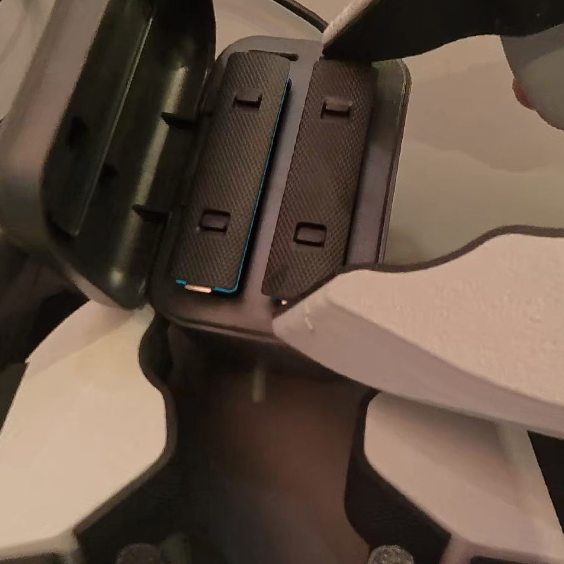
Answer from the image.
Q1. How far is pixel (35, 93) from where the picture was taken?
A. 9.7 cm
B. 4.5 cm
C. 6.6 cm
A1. C

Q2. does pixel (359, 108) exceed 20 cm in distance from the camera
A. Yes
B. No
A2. B

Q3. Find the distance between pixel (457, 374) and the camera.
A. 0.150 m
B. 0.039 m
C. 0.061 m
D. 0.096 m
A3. C

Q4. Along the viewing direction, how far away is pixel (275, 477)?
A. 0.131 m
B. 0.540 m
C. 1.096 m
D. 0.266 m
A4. A

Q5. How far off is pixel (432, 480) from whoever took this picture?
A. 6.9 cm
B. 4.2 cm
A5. A

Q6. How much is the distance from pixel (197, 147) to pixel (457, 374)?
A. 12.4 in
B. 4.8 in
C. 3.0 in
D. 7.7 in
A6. C

